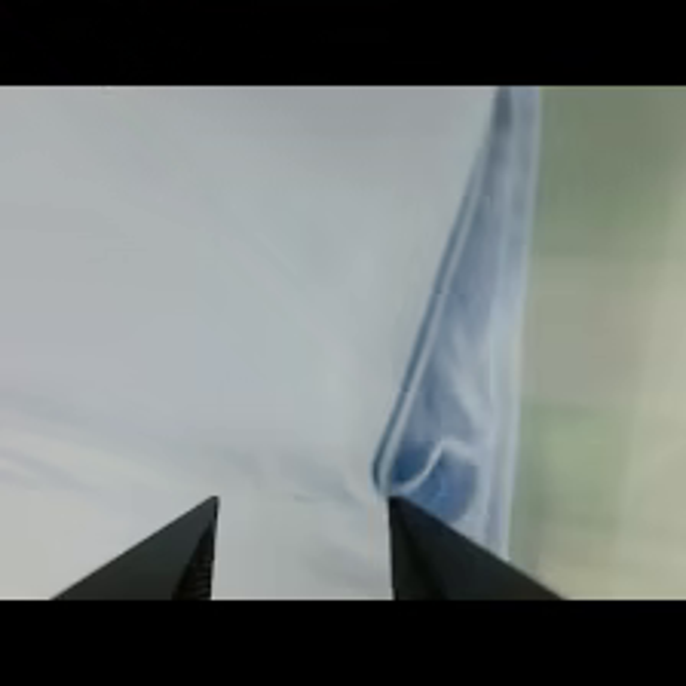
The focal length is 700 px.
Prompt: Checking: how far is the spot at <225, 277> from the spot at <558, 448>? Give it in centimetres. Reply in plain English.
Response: From the spot at <225, 277> to the spot at <558, 448> it is 11.3 cm.

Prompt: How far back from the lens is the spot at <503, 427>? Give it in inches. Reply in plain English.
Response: From the viewpoint of this photo, the spot at <503, 427> is 7.9 in away.

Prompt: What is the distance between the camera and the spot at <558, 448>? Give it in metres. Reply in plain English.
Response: The depth of the spot at <558, 448> is 0.195 m.

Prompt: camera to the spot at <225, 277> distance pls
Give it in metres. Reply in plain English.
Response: From the lens, the spot at <225, 277> is about 0.224 m away.

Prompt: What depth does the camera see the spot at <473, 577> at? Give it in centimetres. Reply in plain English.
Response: The depth of the spot at <473, 577> is 14.0 cm.

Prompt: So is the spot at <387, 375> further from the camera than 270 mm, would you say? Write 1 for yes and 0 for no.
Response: 0

